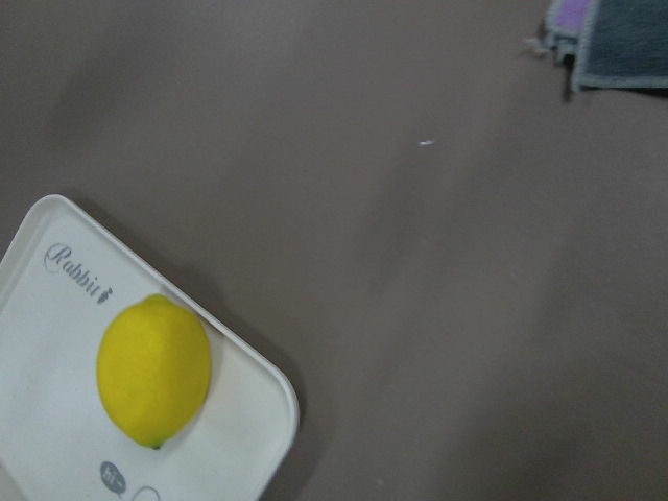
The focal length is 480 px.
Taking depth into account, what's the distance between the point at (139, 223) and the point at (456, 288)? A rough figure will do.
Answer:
About 248mm, straight-line.
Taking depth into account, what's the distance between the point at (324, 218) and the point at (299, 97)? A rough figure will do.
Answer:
About 91mm, straight-line.
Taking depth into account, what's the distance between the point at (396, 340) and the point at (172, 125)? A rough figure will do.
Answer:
About 244mm, straight-line.
